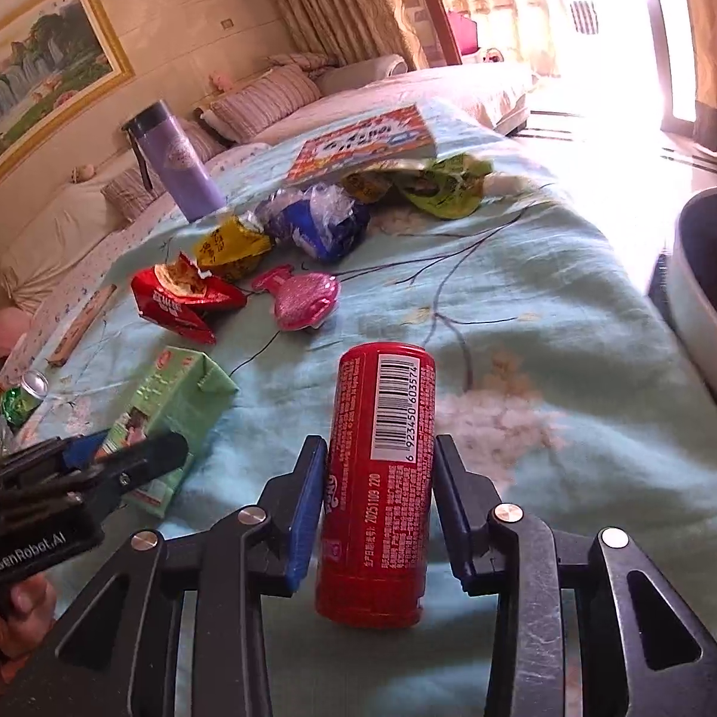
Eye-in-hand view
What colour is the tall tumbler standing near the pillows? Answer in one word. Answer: Purple
Quick check: width of the red can at (377, 479), in millimeters? Answer: 31 millimeters.
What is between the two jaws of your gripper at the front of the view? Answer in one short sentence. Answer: A red can is between the jaws.
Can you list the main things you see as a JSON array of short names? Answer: ["red can", "green carton", "green can", "red snack packet", "yellow snack packet", "blue and clear crumpled wrapper", "green crumpled wrapper", "shiny pink object", "purple tumbler", "flat colourful box", "pillows", "framed painting", "gripper jaws"]
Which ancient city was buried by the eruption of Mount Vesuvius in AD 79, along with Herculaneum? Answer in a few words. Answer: Pompeii
